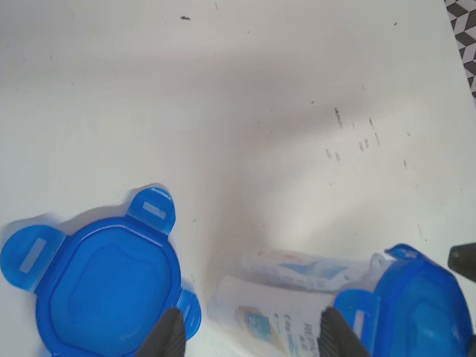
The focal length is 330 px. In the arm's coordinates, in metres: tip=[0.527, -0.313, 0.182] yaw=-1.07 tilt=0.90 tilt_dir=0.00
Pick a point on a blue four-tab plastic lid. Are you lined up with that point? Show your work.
Blue four-tab plastic lid: pixel (102, 277)
Where the gripper would land if lowered vertically: (120, 269)
Error right in the picture ≈ -0.010 m
Error up in the picture ≈ -0.004 m
Picture right, in the arm's axes = (cos(yaw), sin(yaw)) = (cos(-1.07), sin(-1.07)) = (0.480, -0.877)
Picture up, in the arm's axes = (-sin(yaw), cos(yaw)) = (0.877, 0.480)
Move = error right * picture right + error up * picture up = -0.010 * (0.480, -0.877) + (-0.004) * (0.877, 0.480) = (-0.008, 0.007) m
Target = tip + move = (0.527, -0.313) + (-0.008, 0.007) = (0.519, -0.306) m
Distance to move = sqrt((-0.008)^2 + 0.007^2) = 0.011 m
Lined up (within 0.02 m)? 0.011 < 0.02, so yes
